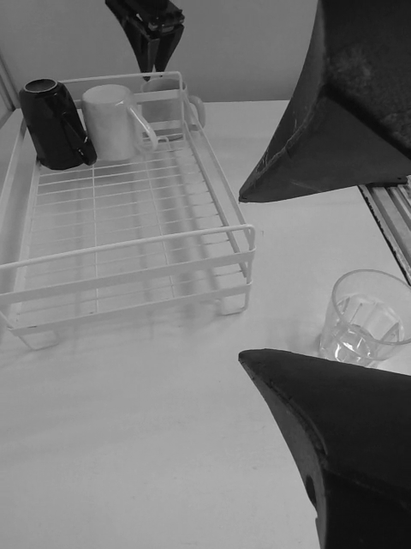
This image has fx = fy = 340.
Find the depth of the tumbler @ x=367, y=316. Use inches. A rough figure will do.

About 16 inches.

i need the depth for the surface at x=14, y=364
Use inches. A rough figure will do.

About 14 inches.

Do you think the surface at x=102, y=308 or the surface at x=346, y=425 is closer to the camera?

The surface at x=346, y=425.

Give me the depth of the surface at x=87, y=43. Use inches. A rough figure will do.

About 29 inches.

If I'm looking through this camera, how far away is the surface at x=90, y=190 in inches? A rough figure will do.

About 22 inches.

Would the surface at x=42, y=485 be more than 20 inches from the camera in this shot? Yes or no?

No.

